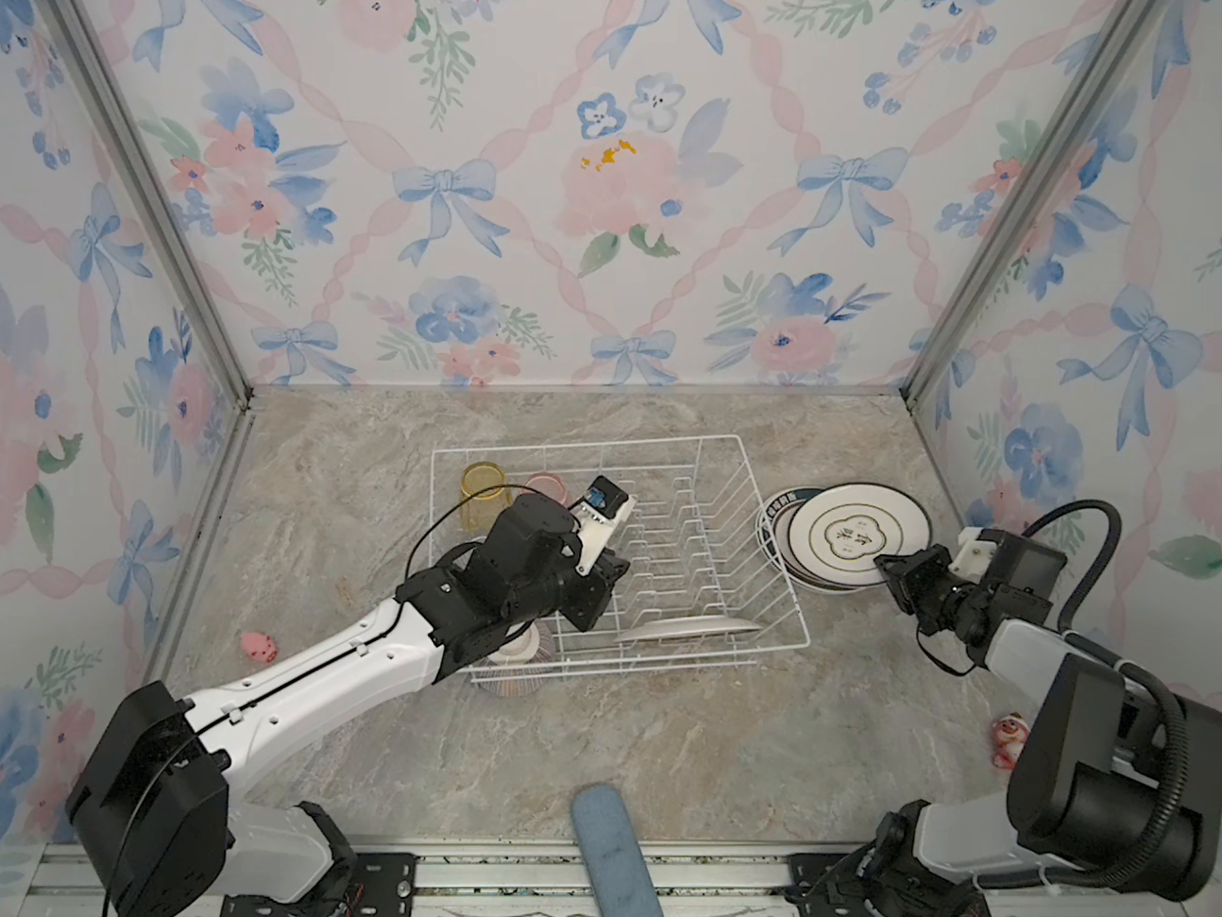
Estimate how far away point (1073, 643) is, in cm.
60.7
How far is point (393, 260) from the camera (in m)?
1.071
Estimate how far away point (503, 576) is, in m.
0.593
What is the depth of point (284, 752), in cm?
47.1
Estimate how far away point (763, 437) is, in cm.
117.1
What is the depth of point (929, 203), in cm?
99.8
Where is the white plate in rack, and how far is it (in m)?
(681, 624), 0.821 m
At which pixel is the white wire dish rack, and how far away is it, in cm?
(711, 575), 98.0 cm
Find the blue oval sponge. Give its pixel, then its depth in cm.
(607, 840), 76.3 cm
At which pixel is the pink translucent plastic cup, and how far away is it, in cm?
(545, 483), 96.8 cm
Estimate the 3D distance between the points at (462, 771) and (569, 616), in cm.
27.5
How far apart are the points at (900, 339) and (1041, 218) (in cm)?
27.1
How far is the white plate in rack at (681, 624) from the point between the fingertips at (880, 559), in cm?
31.0
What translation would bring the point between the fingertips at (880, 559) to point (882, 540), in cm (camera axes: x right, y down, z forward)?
1.0, -2.3, 1.4
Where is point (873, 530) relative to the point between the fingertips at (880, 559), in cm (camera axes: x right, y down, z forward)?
0.5, -3.6, 3.1
